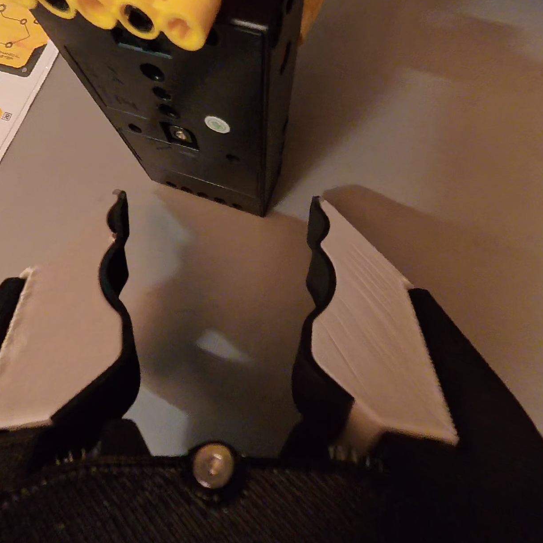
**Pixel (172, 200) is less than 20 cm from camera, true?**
Yes.

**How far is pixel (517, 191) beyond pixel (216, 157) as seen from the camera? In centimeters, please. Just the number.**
5.9

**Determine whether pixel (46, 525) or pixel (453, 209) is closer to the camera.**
pixel (46, 525)

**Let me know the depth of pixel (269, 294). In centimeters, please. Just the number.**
15.4

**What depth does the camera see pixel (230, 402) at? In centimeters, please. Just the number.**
14.6

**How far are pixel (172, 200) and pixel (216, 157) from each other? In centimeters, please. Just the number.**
5.6

